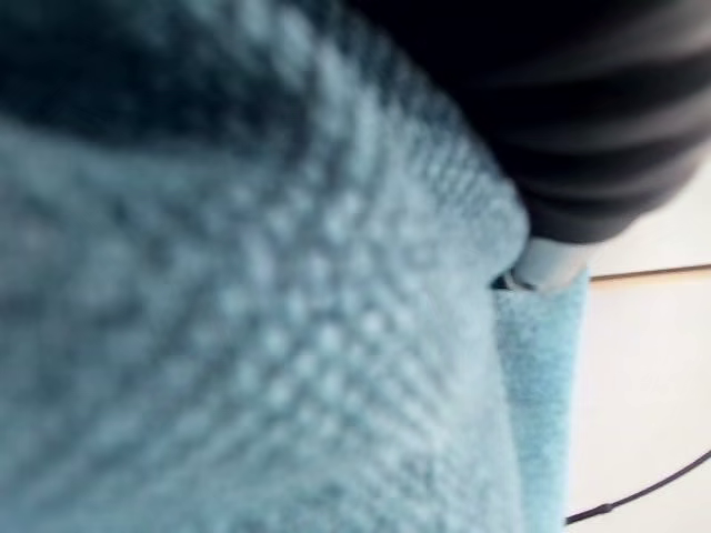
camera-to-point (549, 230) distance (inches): 3.3
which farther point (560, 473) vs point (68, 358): point (560, 473)
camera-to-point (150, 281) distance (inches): 3.5
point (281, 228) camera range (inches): 3.1
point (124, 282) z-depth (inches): 3.4
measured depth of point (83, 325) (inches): 3.4
